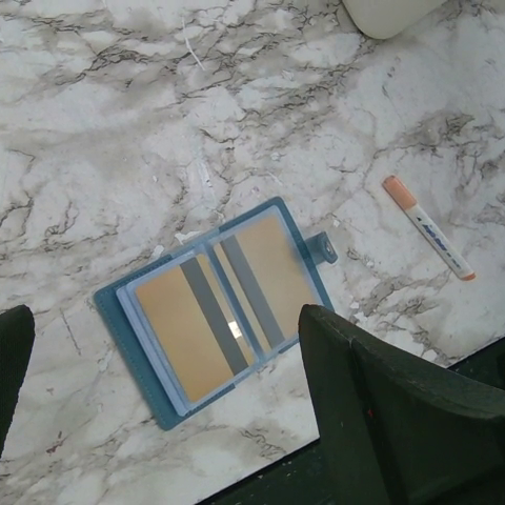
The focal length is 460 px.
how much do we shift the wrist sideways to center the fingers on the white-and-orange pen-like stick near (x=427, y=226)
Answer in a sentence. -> Seen from the wrist camera, the white-and-orange pen-like stick near (x=427, y=226) is offset from the fingertips by 21.4cm right.
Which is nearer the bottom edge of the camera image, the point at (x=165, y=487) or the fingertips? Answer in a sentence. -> The point at (x=165, y=487) is closer to the bottom edge than the fingertips.
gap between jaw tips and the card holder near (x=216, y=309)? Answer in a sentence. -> Measured from the fingertips, the card holder near (x=216, y=309) is 16.4cm away.
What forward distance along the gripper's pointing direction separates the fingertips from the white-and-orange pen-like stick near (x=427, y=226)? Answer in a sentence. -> Depth-wise, along the approach, the white-and-orange pen-like stick near (x=427, y=226) lies in front of the fingers by 18.7cm.
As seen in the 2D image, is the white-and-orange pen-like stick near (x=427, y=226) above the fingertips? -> Yes.
